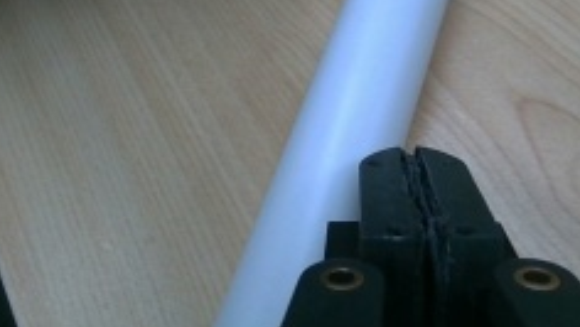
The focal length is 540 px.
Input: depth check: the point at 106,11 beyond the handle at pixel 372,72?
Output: Yes.
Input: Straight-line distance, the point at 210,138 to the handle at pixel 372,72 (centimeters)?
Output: approx 4.8 centimeters
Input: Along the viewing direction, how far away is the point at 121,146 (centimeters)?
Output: The camera is 15.0 centimeters from the point at 121,146.
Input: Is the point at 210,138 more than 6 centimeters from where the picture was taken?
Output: Yes.
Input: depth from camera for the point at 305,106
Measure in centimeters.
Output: Approximately 12.8 centimeters.
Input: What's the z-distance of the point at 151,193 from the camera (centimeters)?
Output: Looks like 14.2 centimeters.
